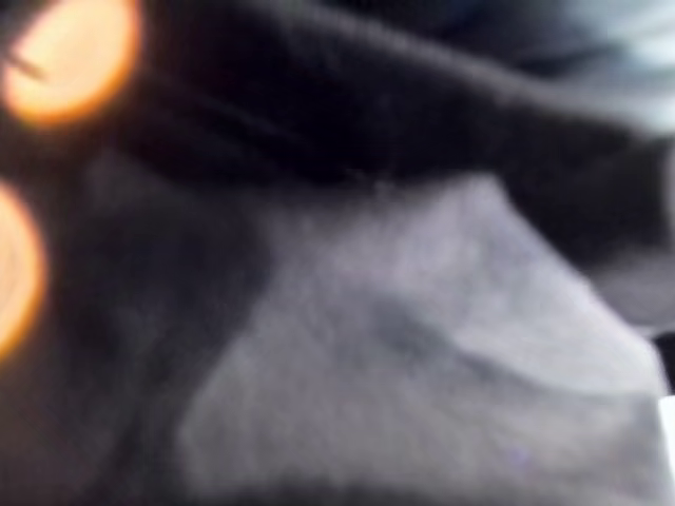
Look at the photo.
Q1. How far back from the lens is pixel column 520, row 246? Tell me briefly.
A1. The distance from the camera to pixel column 520, row 246 is 6 cm.

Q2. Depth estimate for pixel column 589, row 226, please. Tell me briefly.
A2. Seen from the camera, pixel column 589, row 226 lies at a depth of 6 cm.

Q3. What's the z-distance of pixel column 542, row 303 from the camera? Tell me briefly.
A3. Seen from the camera, pixel column 542, row 303 lies at a depth of 6 cm.

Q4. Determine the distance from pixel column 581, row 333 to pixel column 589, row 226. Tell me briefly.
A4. The distance of pixel column 581, row 333 from pixel column 589, row 226 is about 2 cm.

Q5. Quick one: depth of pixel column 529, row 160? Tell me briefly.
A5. From the lens, pixel column 529, row 160 is about 6 cm away.

